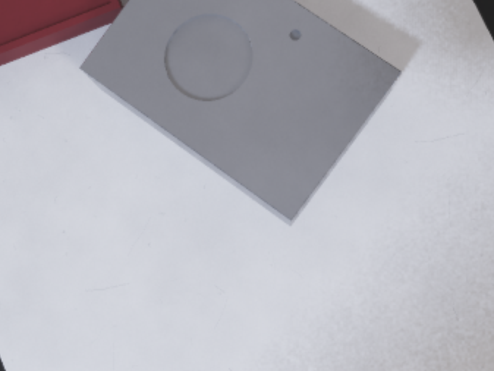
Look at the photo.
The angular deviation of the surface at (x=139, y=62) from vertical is 90 deg.
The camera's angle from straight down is 8 deg.
